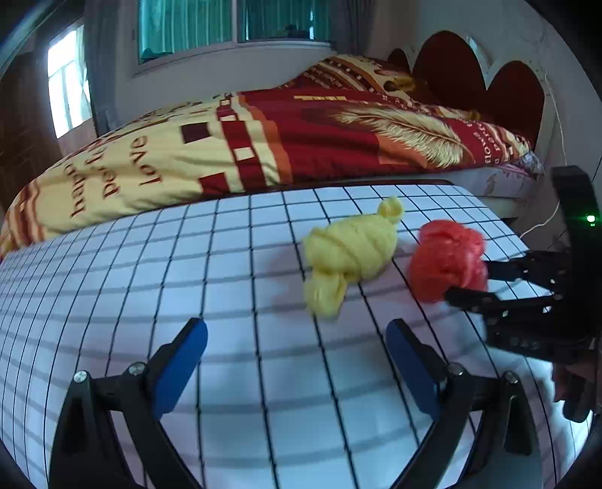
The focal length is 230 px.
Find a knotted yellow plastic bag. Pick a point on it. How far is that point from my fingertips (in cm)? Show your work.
Where the fingertips would meet: pixel (293, 316), depth ≈ 13.1 cm
Knotted yellow plastic bag: pixel (345, 252), depth ≈ 17.0 cm
Ahead = object depth − fingertip depth = 17.0 − 13.1 = 3.9 cm
Right of the fingertips ≈ 3.9 cm
Down from the fingertips ≈ -3.8 cm
Distance = √(ahead² + right² + down²) = √(3.9² + 3.9² + (-3.8)²) = 6.7 cm
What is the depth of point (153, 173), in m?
0.31
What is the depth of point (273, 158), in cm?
33.2
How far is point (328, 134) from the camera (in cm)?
33.7
